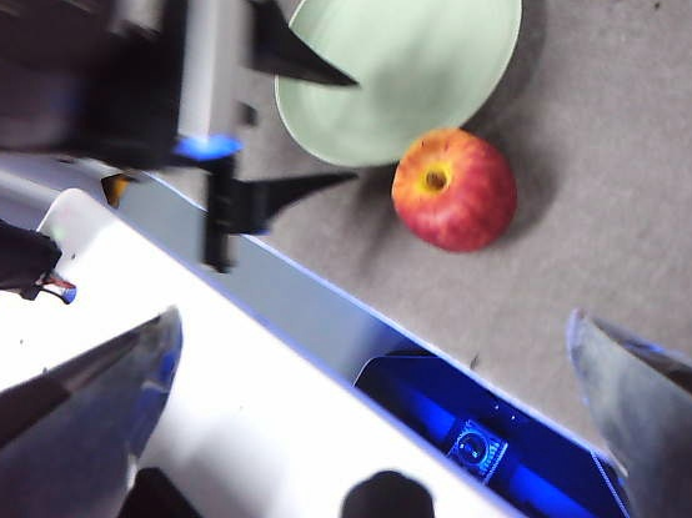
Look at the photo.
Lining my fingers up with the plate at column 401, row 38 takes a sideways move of 0.7 inches right.
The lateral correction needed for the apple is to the right.
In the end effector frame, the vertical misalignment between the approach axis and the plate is 1.7 inches up.
